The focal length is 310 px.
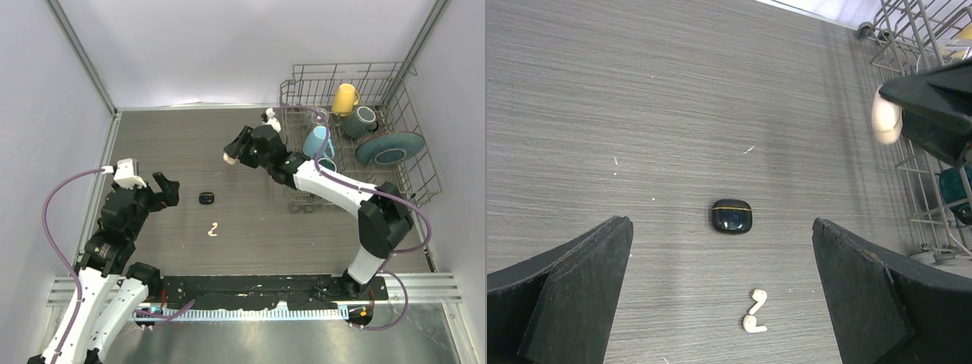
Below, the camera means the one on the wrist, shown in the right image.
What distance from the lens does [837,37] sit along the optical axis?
25.03 inches

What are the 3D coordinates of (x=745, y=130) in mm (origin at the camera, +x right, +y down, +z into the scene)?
(24, -77, 469)

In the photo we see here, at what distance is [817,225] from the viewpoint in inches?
5.64

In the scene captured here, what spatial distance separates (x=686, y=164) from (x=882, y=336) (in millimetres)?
353

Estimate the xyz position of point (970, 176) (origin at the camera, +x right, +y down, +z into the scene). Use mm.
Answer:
(360, -8, 461)

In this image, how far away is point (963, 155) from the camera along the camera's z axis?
26.7 centimetres

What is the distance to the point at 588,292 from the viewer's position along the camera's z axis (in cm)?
10.3

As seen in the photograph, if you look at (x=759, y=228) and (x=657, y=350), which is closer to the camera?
(x=657, y=350)

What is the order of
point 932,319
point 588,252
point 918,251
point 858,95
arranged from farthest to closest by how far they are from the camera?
1. point 858,95
2. point 918,251
3. point 588,252
4. point 932,319

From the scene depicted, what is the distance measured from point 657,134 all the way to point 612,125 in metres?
0.057

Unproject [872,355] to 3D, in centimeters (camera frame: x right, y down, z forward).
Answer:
(4.1, 5.0, 8.9)

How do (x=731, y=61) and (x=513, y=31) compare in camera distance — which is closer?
(x=513, y=31)

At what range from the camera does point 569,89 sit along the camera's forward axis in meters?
0.401

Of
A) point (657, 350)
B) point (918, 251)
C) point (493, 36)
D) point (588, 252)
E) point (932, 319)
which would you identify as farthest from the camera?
point (918, 251)

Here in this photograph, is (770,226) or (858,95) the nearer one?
(770,226)

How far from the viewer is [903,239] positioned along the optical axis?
492 millimetres

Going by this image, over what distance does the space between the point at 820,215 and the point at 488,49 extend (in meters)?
0.488

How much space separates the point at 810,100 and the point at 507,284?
0.534 meters

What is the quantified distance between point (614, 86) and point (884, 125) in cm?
33.9

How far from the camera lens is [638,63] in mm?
451

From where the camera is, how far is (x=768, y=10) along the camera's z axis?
596mm

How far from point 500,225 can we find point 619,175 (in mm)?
131

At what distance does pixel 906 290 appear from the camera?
0.234 ft
